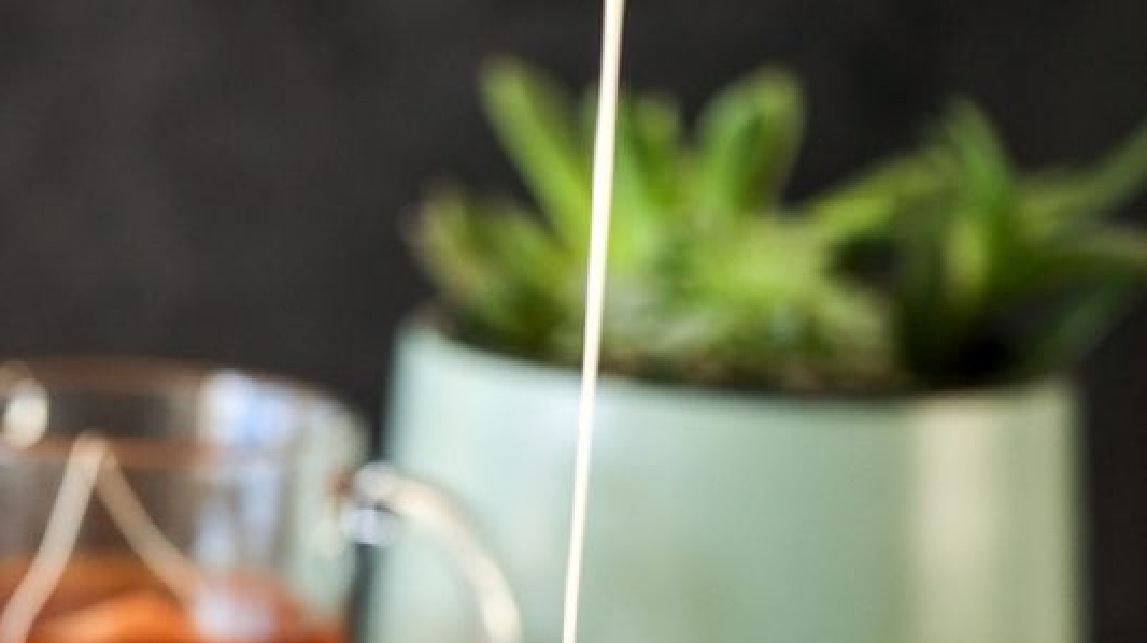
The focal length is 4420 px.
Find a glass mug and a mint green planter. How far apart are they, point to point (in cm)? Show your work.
Glass mug: at (149, 573), depth ≈ 80.5 cm
Mint green planter: at (745, 551), depth ≈ 83.1 cm
Gap in the image plane ≈ 11.1 cm
Depth gap = 83.1 − 80.5 = 2.6 cm
Straight-line distance = √(gap in the image plane² + depth gap²) = √(11.1² + 2.6²) = 11.4 cm
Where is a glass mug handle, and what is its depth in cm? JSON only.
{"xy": [489, 609], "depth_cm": 81.7}
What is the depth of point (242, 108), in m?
1.037
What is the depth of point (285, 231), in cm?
105.0
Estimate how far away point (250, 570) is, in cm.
81.1
